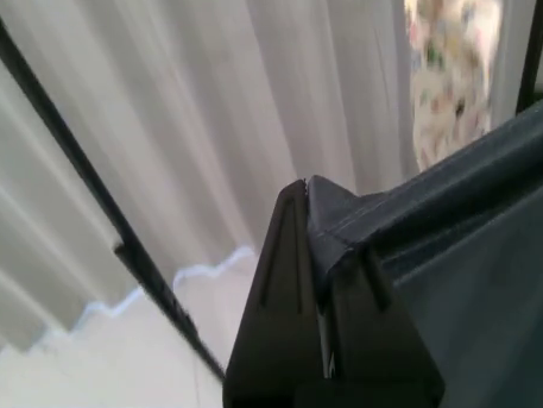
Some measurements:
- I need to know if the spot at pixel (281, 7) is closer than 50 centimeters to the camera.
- no
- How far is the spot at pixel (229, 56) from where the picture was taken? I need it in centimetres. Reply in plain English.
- The spot at pixel (229, 56) sits 110.3 centimeters from the camera.
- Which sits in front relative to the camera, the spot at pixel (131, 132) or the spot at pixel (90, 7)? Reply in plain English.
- Of the spot at pixel (131, 132) and the spot at pixel (90, 7), the shallower in depth is the spot at pixel (90, 7).
